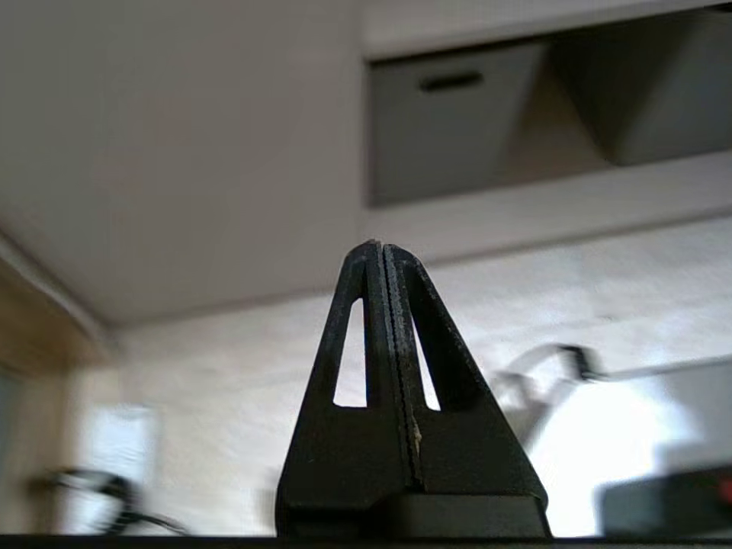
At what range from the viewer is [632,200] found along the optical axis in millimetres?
861

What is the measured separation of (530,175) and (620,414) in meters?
0.50

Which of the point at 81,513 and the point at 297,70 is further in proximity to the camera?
the point at 81,513

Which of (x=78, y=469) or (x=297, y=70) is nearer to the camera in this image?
(x=297, y=70)

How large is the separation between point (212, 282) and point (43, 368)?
10.26 inches

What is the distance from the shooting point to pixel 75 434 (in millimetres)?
698

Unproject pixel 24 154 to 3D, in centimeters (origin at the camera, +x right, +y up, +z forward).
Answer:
(-31.1, 10.9, 43.4)

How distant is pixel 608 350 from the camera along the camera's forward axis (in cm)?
77.0

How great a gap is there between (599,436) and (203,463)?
0.51 m

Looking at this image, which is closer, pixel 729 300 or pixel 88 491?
pixel 88 491

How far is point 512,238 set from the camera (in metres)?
0.83

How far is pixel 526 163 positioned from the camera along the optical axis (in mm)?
893

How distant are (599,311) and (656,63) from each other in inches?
14.38

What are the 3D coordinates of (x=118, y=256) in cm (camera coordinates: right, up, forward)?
(-30.5, 2.2, 59.5)

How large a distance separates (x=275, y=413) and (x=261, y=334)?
127 mm

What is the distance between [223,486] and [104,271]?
0.34 m

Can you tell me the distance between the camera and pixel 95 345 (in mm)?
696

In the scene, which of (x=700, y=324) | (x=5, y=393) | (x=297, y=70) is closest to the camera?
(x=297, y=70)

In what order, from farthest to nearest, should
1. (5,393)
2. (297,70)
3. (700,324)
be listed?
(700,324)
(5,393)
(297,70)

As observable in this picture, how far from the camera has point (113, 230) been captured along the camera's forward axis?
21.70 inches

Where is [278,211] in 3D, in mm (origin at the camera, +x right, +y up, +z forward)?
(-106, 76, 594)

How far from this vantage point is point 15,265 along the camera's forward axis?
50.6 cm

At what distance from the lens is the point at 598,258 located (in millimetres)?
846
